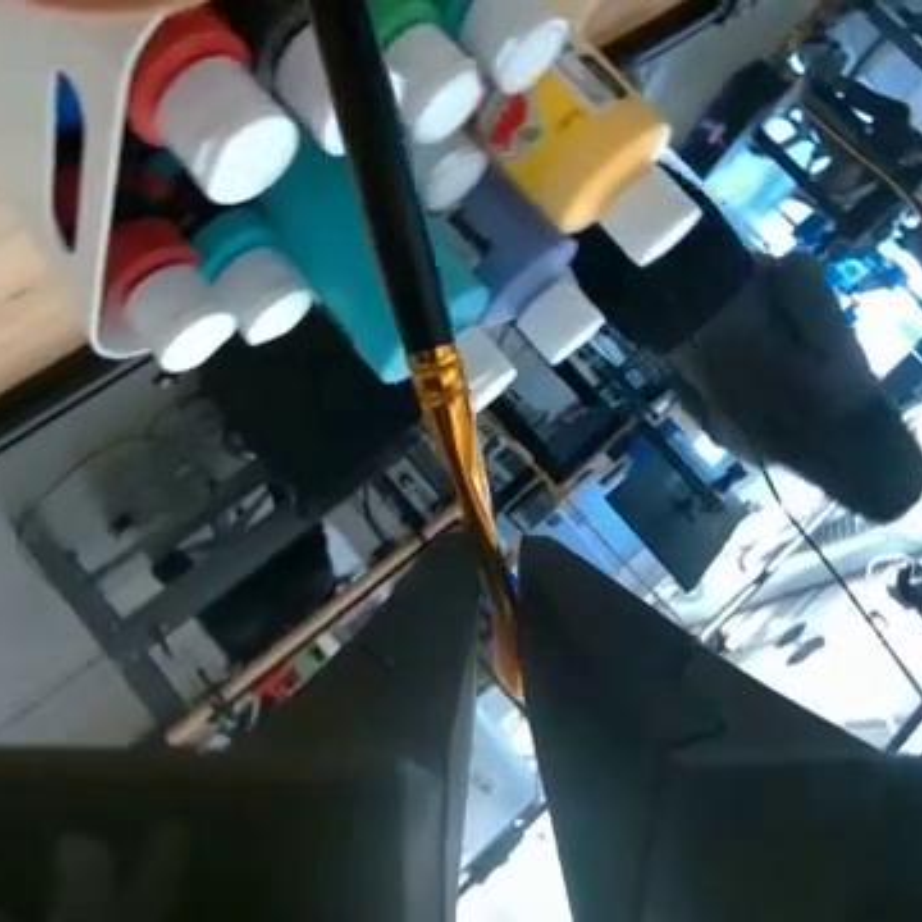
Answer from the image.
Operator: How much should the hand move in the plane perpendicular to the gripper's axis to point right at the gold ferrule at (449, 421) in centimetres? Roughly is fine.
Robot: left 1 / up 3
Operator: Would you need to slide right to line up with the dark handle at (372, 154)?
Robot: No
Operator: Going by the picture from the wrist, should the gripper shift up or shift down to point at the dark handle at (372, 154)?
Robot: up
